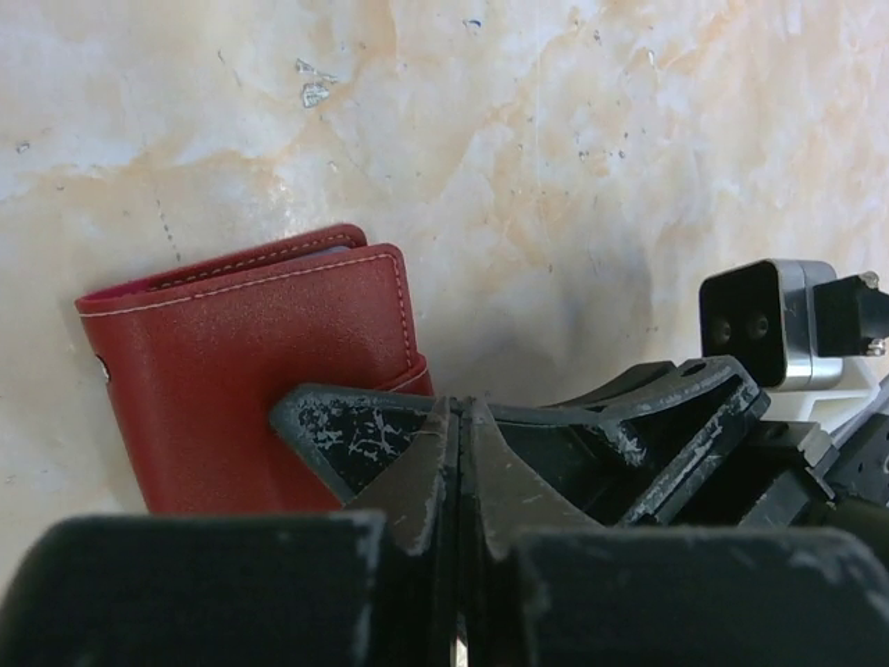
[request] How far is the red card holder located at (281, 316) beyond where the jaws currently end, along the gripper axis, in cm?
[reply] Around 1.9 centimeters.
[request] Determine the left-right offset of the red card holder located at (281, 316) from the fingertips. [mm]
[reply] Left 45 millimeters.
